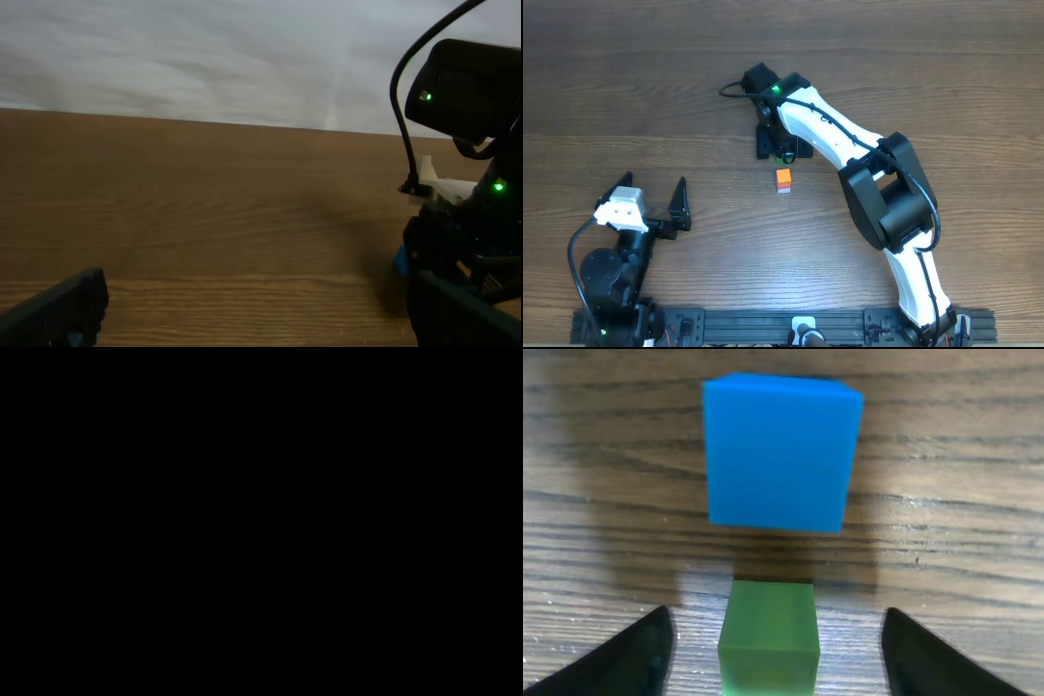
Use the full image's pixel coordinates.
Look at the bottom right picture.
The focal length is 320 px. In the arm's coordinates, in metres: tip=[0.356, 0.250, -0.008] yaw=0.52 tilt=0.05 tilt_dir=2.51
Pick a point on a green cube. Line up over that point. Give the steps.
Green cube: at (770, 637)
Spot straight below the gripper: (778, 623)
Gap right in the picture ≈ -0.002 m
Gap up in the picture ≈ 0.008 m (as if seen from straight overhead; perspective puts the point's pixel below the landing spot)
Picture right, in the arm's axes = (cos(yaw), sin(yaw)) = (cos(0.52), sin(0.52)) = (0.868, 0.497)
Picture up, in the arm's axes = (-sin(yaw), cos(yaw)) = (-0.497, 0.868)
Move = gap right × picture right + gap up × picture up = -0.002 × (0.868, 0.497) + 0.008 × (-0.497, 0.868) = (-0.006, 0.006) m
New position = tip + move = (0.356, 0.250) + (-0.006, 0.006) = (0.350, 0.256) m
Length of the move = √((-0.006)² + 0.006²) = 0.008 m
Lined up before moving (within 0.02 m)? 0.008 < 0.02, so yes
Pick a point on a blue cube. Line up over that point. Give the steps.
Blue cube: at (783, 450)
Spot straight below the gripper: (778, 623)
Gap right in the picture ≈ 0.000 m
Gap up in the picture ≈ 0.059 m
Picture right, in the arm's axes = (cos(yaw), sin(yaw)) = (cos(0.52), sin(0.52)) = (0.868, 0.497)
Picture up, in the arm's axes = (-sin(yaw), cos(yaw)) = (-0.497, 0.868)
Move = gap right × picture right + gap up × picture up = 0.000 × (0.868, 0.497) + 0.059 × (-0.497, 0.868) = (-0.029, 0.051) m
New position = tip + move = (0.356, 0.250) + (-0.029, 0.051) = (0.327, 0.301) m
Length of the move = √((-0.029)² + 0.051²) = 0.059 m
Lined up before moving (within 0.02 m)? 0.059 ≥ 0.02, so no
